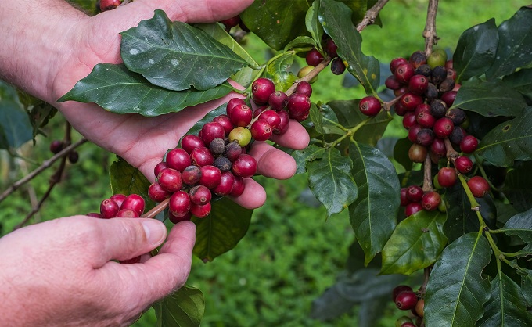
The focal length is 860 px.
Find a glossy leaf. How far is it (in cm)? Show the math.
Pixel: (136, 93)
Edge pixels: (73, 87), (227, 93)
Size in pixels = √((227 - 73)² + (93 - 87)²) = 154 px
Actual size ≈ 10.0 cm
Distance from the camera = focal length × actual size / size in pixels = 860 × 10.0 / 154 = 55.8 cm
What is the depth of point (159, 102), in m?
0.56
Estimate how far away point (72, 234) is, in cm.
47.6
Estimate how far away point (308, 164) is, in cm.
57.3
